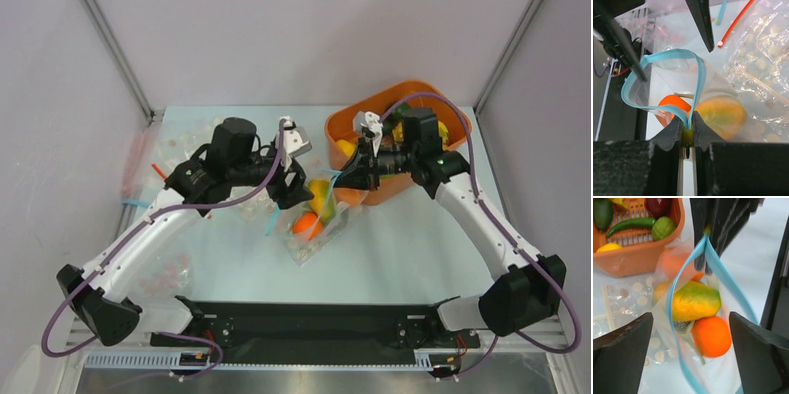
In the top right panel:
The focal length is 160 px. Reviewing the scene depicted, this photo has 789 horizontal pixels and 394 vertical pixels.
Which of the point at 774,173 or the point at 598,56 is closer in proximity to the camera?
the point at 774,173

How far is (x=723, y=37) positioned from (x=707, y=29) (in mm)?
457

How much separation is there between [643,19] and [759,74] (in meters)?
0.58

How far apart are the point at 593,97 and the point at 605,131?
156 mm

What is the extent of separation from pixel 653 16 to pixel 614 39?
2.189 feet

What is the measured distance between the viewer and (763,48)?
0.47 metres

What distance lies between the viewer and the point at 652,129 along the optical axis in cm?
46.8

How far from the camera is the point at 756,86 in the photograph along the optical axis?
1.472 feet

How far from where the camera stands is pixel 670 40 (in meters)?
0.63

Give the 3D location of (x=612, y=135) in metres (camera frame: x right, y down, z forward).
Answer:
(-0.234, 0.111, 0.475)

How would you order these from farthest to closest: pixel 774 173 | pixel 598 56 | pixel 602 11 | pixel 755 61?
1. pixel 598 56
2. pixel 755 61
3. pixel 602 11
4. pixel 774 173

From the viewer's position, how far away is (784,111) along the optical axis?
1.382 ft

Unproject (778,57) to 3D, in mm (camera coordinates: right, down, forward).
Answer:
(249, -114, 456)

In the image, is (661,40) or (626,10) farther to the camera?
(661,40)

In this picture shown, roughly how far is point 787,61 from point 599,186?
520mm

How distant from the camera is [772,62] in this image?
0.46 m

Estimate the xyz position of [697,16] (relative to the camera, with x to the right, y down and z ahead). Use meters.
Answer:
(0.006, -0.085, 0.167)

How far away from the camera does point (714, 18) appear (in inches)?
25.68

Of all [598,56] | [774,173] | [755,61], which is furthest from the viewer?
[598,56]

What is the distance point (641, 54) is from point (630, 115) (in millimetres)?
254

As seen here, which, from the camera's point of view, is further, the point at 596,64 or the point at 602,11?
the point at 596,64

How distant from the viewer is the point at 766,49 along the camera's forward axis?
0.47 metres

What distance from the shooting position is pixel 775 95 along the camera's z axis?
434mm
